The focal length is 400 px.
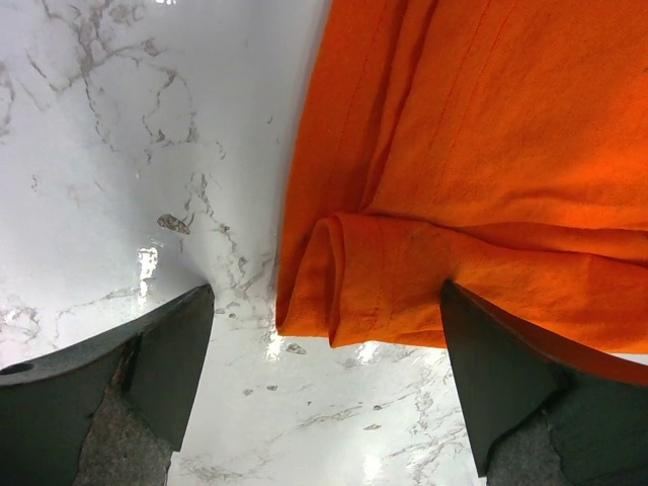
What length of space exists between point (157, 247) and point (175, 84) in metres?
0.057

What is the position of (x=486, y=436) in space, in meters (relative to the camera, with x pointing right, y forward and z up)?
(0.042, 0.106, -0.052)

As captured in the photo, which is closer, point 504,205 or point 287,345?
point 504,205

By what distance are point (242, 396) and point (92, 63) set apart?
16.4 cm

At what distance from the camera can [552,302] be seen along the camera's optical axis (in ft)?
0.516

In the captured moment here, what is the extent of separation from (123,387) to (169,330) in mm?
25

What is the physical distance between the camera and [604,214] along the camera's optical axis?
0.145m

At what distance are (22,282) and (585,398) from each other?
0.165 meters

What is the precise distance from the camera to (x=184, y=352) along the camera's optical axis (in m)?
0.119

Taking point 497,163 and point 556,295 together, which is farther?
point 556,295

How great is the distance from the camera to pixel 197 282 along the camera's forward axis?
0.148 m

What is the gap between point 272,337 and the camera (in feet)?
0.582

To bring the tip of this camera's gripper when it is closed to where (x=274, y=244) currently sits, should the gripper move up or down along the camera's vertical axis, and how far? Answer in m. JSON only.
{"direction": "up", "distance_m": 0.019}

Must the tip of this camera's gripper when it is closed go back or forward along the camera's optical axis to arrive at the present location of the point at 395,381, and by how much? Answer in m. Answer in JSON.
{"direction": "forward", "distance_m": 0.069}

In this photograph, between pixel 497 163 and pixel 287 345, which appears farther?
pixel 287 345

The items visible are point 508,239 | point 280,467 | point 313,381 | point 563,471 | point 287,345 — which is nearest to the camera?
point 563,471

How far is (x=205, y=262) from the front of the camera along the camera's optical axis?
143mm

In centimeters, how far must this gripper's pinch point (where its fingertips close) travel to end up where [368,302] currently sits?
2.1

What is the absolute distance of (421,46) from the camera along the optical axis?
0.334 feet

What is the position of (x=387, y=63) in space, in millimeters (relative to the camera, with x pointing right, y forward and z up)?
(15, 106, 49)

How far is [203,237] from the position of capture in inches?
5.31

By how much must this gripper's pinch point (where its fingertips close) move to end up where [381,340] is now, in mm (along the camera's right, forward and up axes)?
(21, 1, -18)

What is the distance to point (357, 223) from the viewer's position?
12.8 cm

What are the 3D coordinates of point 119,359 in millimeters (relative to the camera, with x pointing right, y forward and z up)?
(-45, 83, -24)

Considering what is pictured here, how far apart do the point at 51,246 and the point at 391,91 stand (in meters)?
0.117

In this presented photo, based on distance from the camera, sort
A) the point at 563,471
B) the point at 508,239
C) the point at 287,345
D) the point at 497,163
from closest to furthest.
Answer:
the point at 563,471, the point at 497,163, the point at 508,239, the point at 287,345
